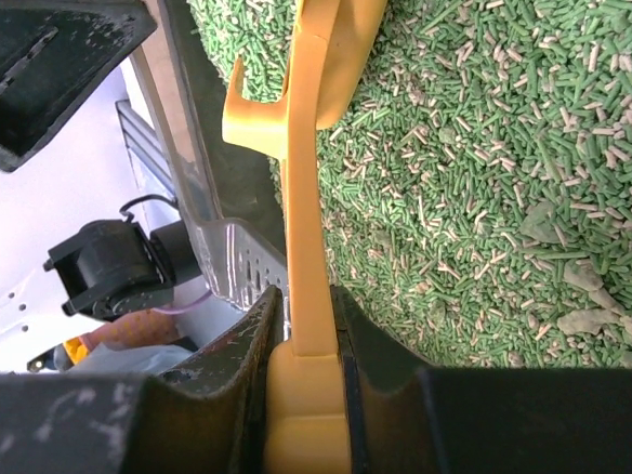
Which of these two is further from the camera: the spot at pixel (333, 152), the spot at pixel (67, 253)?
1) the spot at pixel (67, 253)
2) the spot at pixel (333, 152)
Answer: 1) the spot at pixel (67, 253)
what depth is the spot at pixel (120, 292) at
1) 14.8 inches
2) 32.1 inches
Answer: 1) 14.8 inches
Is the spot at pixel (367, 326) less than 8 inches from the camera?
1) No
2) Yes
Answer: 2) Yes
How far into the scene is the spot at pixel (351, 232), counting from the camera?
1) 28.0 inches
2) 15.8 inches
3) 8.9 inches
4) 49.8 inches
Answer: 3) 8.9 inches
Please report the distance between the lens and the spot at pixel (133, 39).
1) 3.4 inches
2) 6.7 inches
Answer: 2) 6.7 inches
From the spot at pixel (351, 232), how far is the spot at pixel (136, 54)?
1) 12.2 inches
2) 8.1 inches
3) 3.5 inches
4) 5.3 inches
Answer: 4) 5.3 inches
